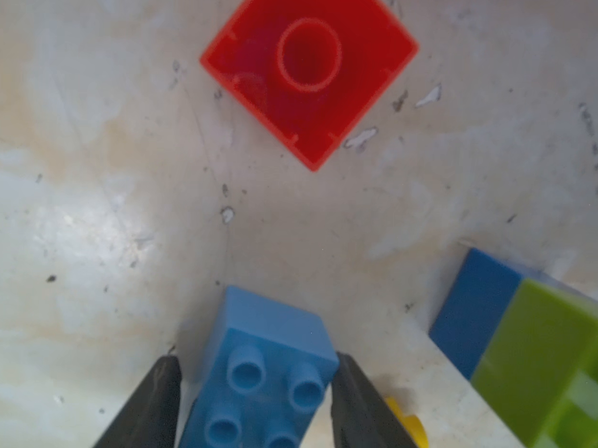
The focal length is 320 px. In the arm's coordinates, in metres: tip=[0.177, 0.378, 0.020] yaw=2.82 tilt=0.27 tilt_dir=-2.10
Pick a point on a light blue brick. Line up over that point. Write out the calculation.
Light blue brick: pixel (267, 373)
Where the gripper would land: (259, 362)
Error right in the picture ≈ 0.001 m
Error up in the picture ≈ 0.008 m (as if seen from straight overhead; perspective puts the point's pixel below the landing spot)
Picture right, in the arm's axes = (cos(yaw), sin(yaw)) = (cos(2.82), sin(2.82)) = (-0.949, 0.316)
Picture up, in the arm's axes = (-sin(yaw), cos(yaw)) = (-0.316, -0.949)
Move = error right × picture right + error up × picture up = 0.001 × (-0.949, 0.316) + 0.008 × (-0.316, -0.949) = (-0.003, -0.007) m
Goal = tip + move = (0.177, 0.378) + (-0.003, -0.007) = (0.174, 0.371) m
Length of the move = √((-0.003)² + (-0.007)²) = 0.008 m
Lined up before the move (within 0.02 m)? 0.008 < 0.02, so yes
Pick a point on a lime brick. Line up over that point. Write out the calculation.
Lime brick: pixel (540, 348)
Where the gripper would land: (259, 362)
Error right in the picture ≈ 0.067 m
Error up in the picture ≈ 0.016 m
Picture right, in the arm's axes = (cos(yaw), sin(yaw)) = (cos(2.82), sin(2.82)) = (-0.949, 0.316)
Picture up, in the arm's axes = (-sin(yaw), cos(yaw)) = (-0.316, -0.949)
Move = error right × picture right + error up × picture up = 0.067 × (-0.949, 0.316) + 0.016 × (-0.316, -0.949) = (-0.069, 0.006) m
Goal = tip + move = (0.177, 0.378) + (-0.069, 0.006) = (0.108, 0.384) m
Length of the move = √((-0.069)² + 0.006²) = 0.069 m
Lined up before the move (within 0.02 m)? 0.069 ≥ 0.02, so no
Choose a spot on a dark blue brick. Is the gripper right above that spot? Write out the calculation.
Dark blue brick: pixel (471, 308)
Where the gripper would land: (259, 362)
Error right in the picture ≈ 0.063 m
Error up in the picture ≈ 0.015 m
Picture right, in the arm's axes = (cos(yaw), sin(yaw)) = (cos(2.82), sin(2.82)) = (-0.949, 0.316)
Picture up, in the arm's axes = (-sin(yaw), cos(yaw)) = (-0.316, -0.949)
Move = error right × picture right + error up × picture up = 0.063 × (-0.949, 0.316) + 0.015 × (-0.316, -0.949) = (-0.065, 0.006) m
Goal = tip + move = (0.177, 0.378) + (-0.065, 0.006) = (0.112, 0.384) m
Length of the move = √((-0.065)² + 0.006²) = 0.065 m
Lined up (within 0.02 m)? 0.065 ≥ 0.02, so no
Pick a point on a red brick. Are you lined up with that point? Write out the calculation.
Red brick: pixel (310, 50)
Where the gripper would land: (259, 362)
Error right in the picture ≈ 0.011 m
Error up in the picture ≈ 0.081 m
Picture right, in the arm's axes = (cos(yaw), sin(yaw)) = (cos(2.82), sin(2.82)) = (-0.949, 0.316)
Picture up, in the arm's axes = (-sin(yaw), cos(yaw)) = (-0.316, -0.949)
Move = error right × picture right + error up × picture up = 0.011 × (-0.949, 0.316) + 0.081 × (-0.316, -0.949) = (-0.036, -0.073) m
Goal = tip + move = (0.177, 0.378) + (-0.036, -0.073) = (0.141, 0.305) m
Length of the move = √((-0.036)² + (-0.073)²) = 0.081 m
Lined up (within 0.02 m)? 0.081 ≥ 0.02, so no
